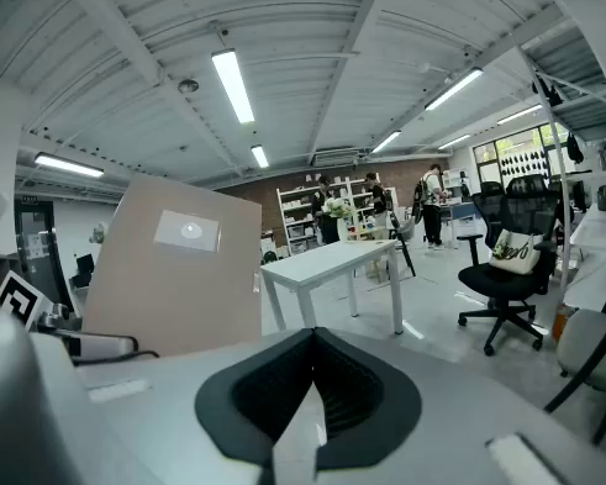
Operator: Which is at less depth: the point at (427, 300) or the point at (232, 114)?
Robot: the point at (427, 300)
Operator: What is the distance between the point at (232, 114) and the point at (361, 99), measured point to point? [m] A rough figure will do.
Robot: 2.2 m
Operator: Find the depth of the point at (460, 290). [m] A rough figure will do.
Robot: 1.6 m
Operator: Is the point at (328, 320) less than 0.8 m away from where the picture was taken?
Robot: no
